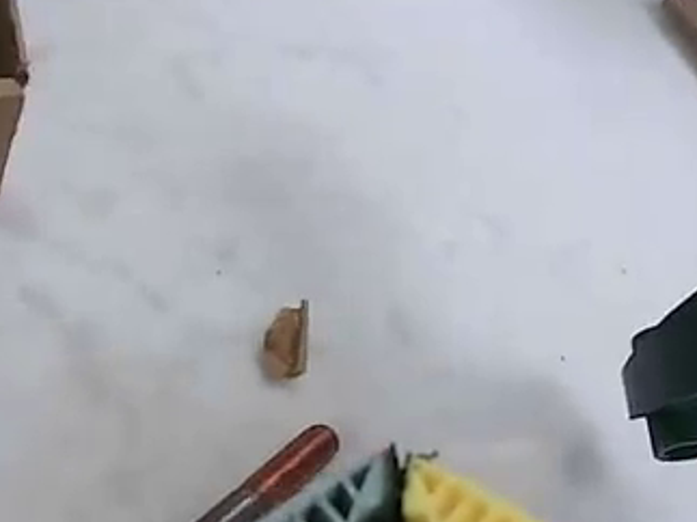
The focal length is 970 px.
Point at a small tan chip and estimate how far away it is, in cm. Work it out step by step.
Position in the image: (288, 339)
Opposite edges: (284, 307), (284, 380)
Size in pixels = 380 - 307 = 73 px
Physical size: about 2.0 cm
Depth = focal length * physical size / size in pixels = 970 * 2.0 / 73 = 26.6 cm
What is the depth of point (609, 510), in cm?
29.2
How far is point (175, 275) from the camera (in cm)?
26.6
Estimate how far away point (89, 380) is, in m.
0.237
